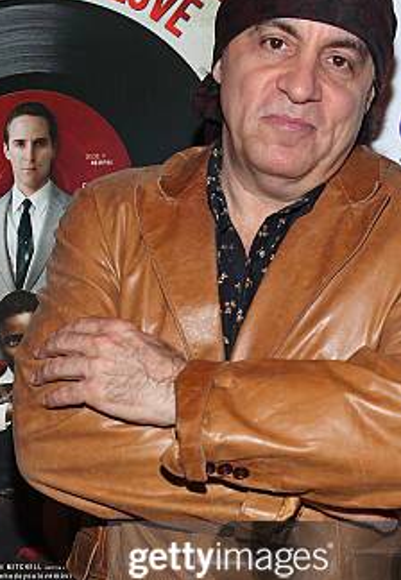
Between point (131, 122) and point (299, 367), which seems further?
point (131, 122)

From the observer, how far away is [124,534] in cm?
144

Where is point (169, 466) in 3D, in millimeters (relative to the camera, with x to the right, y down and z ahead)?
(-34, 189, 1308)

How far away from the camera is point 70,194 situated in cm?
208

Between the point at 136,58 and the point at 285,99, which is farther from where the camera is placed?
the point at 136,58

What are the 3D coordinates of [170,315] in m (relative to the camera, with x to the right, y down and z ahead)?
(-0.03, 0.03, 1.42)

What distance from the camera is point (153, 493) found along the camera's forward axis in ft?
4.35

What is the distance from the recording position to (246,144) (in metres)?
1.47

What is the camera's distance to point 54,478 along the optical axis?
1.37 metres

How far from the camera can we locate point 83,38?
6.84 feet

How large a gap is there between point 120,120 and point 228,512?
93 centimetres

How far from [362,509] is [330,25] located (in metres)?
0.56

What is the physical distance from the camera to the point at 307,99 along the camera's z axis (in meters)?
1.45

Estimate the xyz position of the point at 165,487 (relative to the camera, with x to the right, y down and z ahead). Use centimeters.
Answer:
(-4, 22, 132)

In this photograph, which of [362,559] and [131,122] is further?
[131,122]

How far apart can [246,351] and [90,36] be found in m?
0.88

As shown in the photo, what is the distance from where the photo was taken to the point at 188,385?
51.2 inches

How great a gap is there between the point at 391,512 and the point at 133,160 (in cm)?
88

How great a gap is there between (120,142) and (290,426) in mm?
927

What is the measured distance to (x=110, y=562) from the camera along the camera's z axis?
145 cm

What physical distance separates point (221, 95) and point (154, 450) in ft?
1.61
